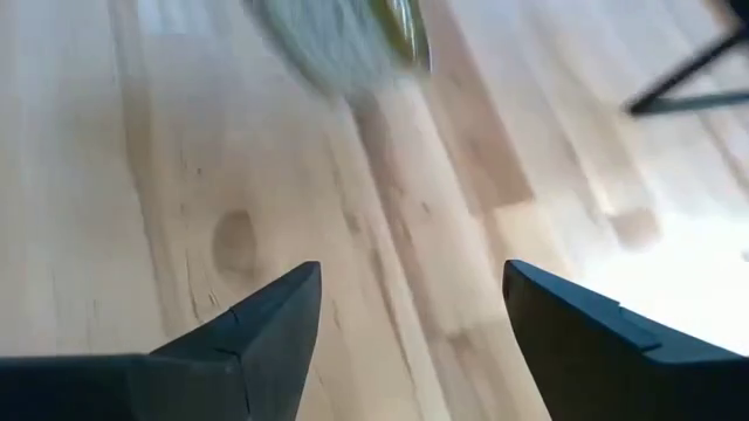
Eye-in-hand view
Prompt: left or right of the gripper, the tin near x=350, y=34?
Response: left

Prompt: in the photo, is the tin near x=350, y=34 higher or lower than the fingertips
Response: higher

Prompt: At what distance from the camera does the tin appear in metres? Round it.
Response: 0.21 m

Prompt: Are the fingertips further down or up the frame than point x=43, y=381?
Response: up

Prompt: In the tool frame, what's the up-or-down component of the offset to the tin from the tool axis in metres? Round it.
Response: 0.07 m up

